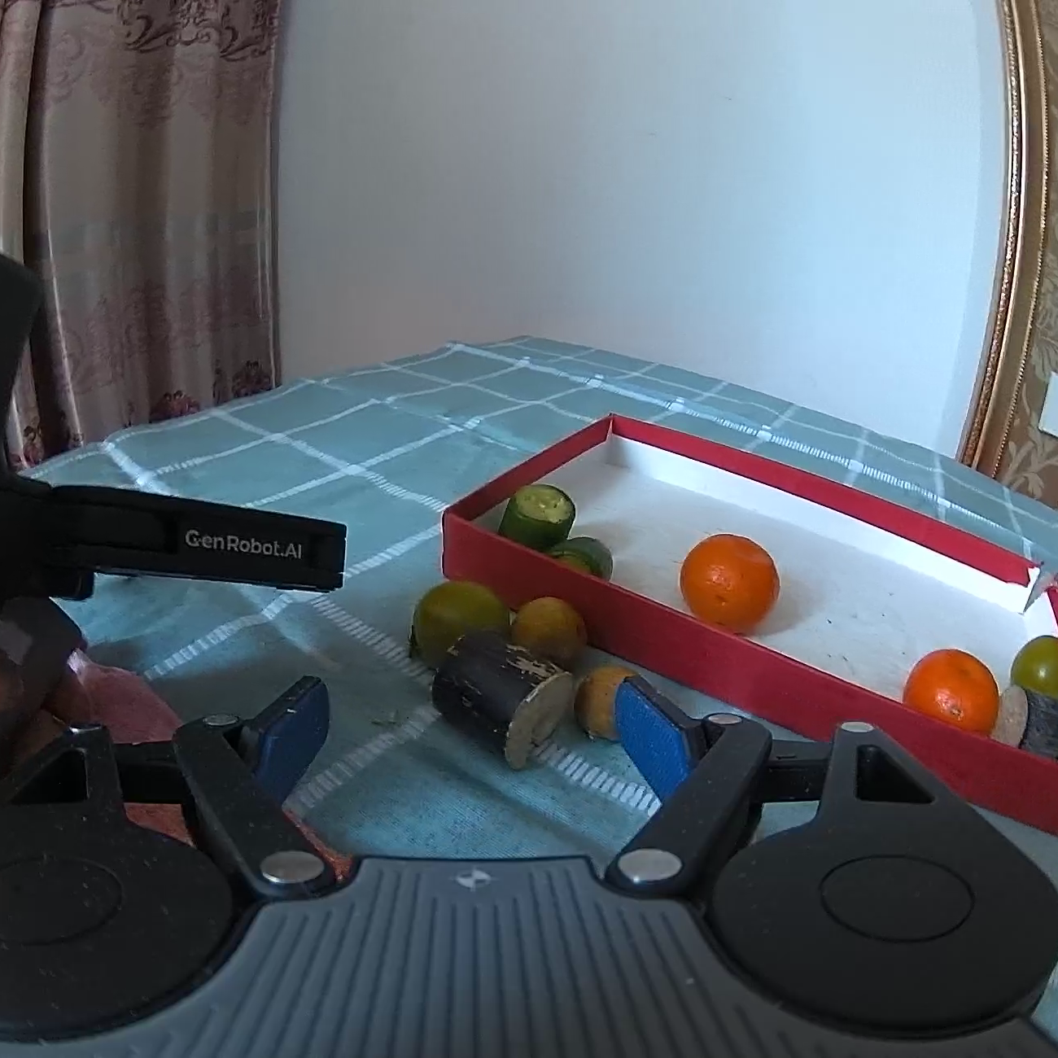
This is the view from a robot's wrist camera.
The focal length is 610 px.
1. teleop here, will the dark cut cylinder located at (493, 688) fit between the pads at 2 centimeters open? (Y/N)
N
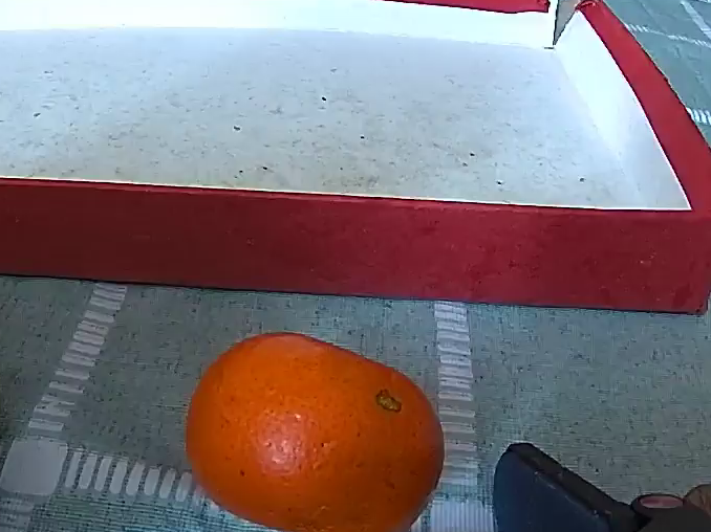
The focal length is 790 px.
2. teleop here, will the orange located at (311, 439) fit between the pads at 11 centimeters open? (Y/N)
Y
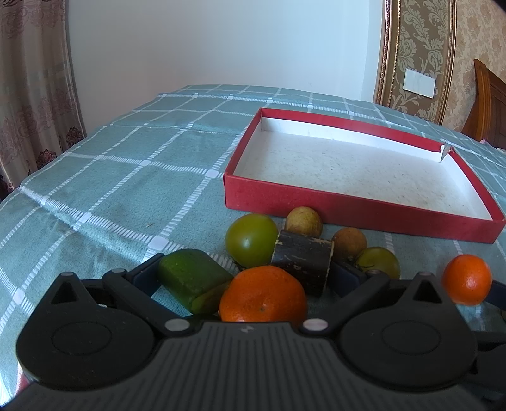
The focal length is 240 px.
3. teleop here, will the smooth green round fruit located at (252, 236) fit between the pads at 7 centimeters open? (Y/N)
Y
